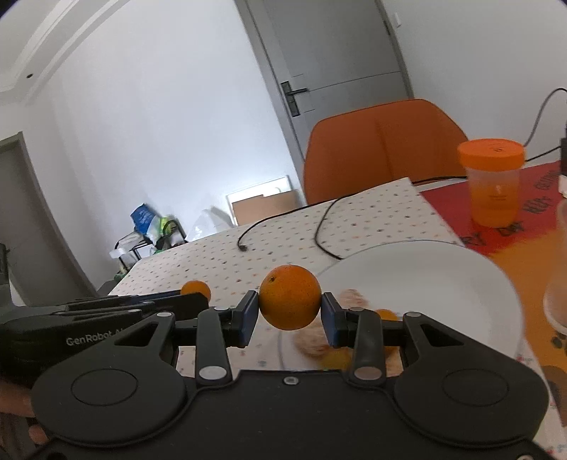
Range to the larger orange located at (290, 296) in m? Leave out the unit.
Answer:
0.12
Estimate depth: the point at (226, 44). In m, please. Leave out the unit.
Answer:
1.31
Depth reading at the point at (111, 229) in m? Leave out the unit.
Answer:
1.99
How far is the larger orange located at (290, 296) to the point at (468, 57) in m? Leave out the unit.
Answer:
1.09
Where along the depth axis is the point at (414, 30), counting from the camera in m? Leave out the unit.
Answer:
0.93
